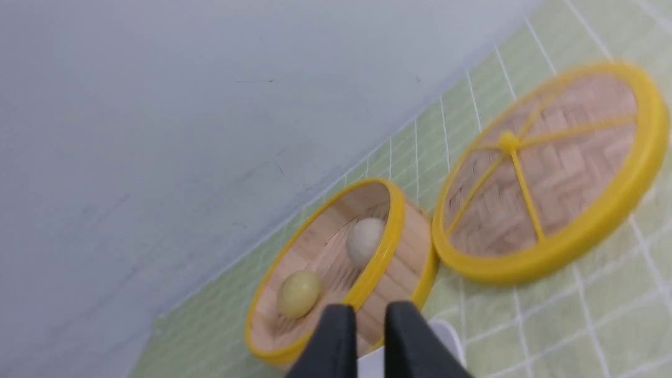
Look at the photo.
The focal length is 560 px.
Operator: Where along the depth axis is the spot at pixel 484,306, counting from the camera?
(A) 759 millimeters
(B) 465 millimeters
Robot: (B)
Operator: In this picture, how far from the camera is the spot at pixel 23,321?
(A) 2126 millimeters
(B) 7077 millimeters
(C) 3879 millimeters
(D) 1165 millimeters
Robot: (D)
Operator: From where the camera is, is the spot at pixel 77,60 the more distant one compared to the spot at pixel 610,252?
(A) No
(B) Yes
Robot: (B)
Operator: How far away does the spot at pixel 596,140 sit from the point where this was shot?
(A) 1878 millimeters
(B) 440 millimeters
(C) 909 millimeters
(D) 213 millimeters
Robot: (B)
Operator: From the camera, how far is the spot at pixel 111,328?
(A) 753 millimeters
(B) 1183 millimeters
Robot: (B)
Operator: Is distance camera to the spot at pixel 353,58 smaller than 2000 millimeters?
(A) Yes
(B) No
Robot: (A)
Operator: how far is it the spot at pixel 353,58 to the spot at pixel 23,321
(A) 457 millimeters
(B) 877 millimeters
(C) 3220 millimeters
(D) 1680 millimeters
Robot: (B)
Operator: Measure how far the spot at pixel 77,60 and the spot at pixel 610,252 are from each other.
(A) 753 millimeters
(B) 1623 millimeters
(C) 2383 millimeters
(D) 1106 millimeters
Robot: (A)
